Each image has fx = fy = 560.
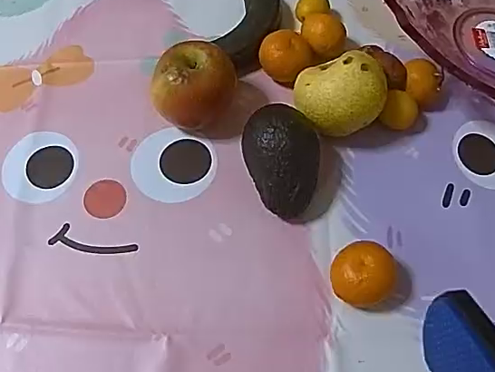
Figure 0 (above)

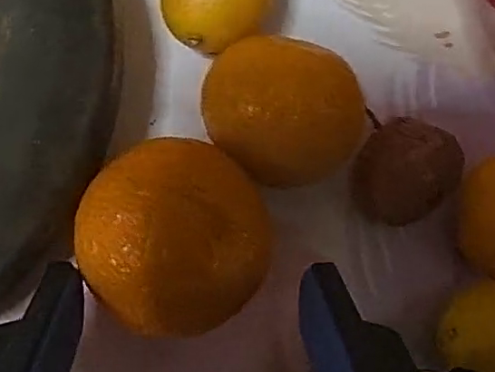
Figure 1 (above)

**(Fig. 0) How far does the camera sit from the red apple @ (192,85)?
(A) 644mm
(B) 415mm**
B

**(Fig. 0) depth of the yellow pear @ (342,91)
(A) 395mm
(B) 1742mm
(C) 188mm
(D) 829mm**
A

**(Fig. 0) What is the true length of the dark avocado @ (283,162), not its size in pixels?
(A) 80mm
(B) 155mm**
A

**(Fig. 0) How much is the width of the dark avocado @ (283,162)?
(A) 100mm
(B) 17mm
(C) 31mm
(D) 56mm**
D

